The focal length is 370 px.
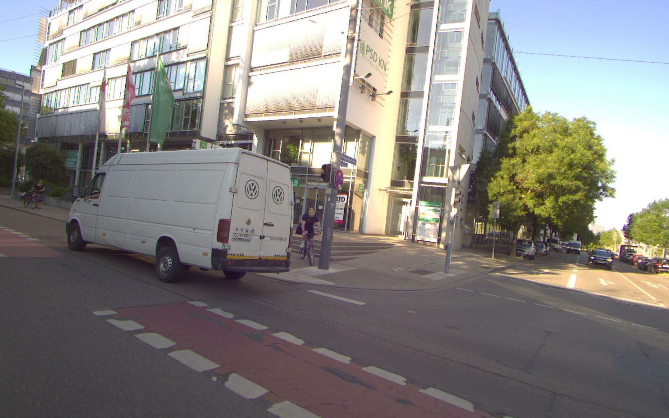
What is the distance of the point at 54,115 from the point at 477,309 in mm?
55744

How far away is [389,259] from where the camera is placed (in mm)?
15445

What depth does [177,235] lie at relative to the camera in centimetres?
691

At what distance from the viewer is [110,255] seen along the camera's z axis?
31.0 feet

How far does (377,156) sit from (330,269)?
14.9m

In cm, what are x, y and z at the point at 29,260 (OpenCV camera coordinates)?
(-605, 98, 735)

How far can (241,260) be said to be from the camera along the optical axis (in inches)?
237

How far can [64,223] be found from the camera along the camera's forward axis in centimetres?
1625

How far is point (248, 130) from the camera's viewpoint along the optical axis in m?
27.7

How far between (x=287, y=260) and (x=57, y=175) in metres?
30.7

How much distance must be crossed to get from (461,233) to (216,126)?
21.6 m

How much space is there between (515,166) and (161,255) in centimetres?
2486

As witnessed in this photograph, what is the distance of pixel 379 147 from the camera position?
992 inches

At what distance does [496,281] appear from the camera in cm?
1361

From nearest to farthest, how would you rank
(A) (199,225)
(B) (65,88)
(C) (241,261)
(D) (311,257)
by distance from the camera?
(C) (241,261), (A) (199,225), (D) (311,257), (B) (65,88)

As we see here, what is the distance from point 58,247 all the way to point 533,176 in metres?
24.3

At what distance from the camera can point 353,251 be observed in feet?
50.0

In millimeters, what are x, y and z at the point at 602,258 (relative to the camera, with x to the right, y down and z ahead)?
(24777, 4369, 33577)

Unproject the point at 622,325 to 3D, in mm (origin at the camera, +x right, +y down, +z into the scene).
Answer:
(6674, 2596, 8356)

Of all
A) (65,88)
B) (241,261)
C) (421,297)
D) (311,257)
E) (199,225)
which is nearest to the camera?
(241,261)

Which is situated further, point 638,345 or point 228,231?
point 638,345

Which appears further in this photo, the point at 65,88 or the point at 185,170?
the point at 65,88

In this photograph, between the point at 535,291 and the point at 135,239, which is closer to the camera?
the point at 135,239
